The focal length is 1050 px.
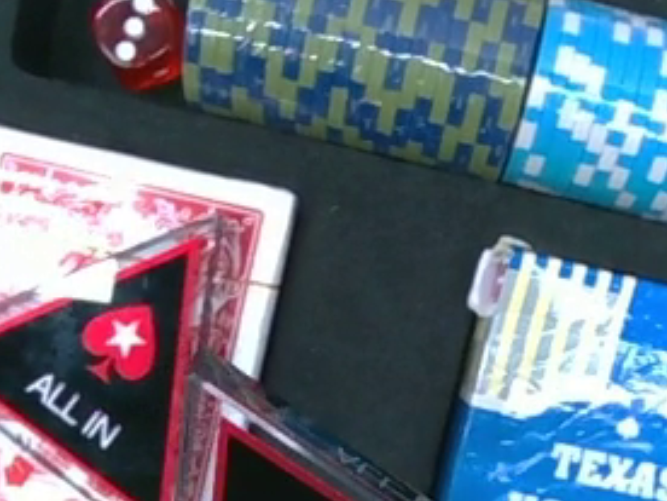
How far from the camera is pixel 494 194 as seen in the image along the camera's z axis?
0.719ft

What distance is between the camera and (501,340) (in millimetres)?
208

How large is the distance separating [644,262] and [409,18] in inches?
2.73

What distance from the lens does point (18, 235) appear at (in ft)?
0.718

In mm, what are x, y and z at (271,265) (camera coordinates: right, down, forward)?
(-12, 3, 215)

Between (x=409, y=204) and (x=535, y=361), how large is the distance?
0.137 ft

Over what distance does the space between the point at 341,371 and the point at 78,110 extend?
77 mm

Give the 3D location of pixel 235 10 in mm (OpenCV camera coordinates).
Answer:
(-18, -45, 206)

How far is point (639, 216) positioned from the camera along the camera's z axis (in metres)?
0.216

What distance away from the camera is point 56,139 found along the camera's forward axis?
8.67 inches

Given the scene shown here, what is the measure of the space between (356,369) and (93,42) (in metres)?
0.091

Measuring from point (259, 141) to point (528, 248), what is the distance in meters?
0.060

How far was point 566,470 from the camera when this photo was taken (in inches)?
8.16

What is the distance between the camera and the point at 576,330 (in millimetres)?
207

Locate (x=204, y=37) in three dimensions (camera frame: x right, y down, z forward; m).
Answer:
(-0.024, -0.040, 0.208)

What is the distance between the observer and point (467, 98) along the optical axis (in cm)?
20.4

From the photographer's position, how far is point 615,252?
217mm

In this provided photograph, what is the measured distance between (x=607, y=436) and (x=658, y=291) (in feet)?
0.101
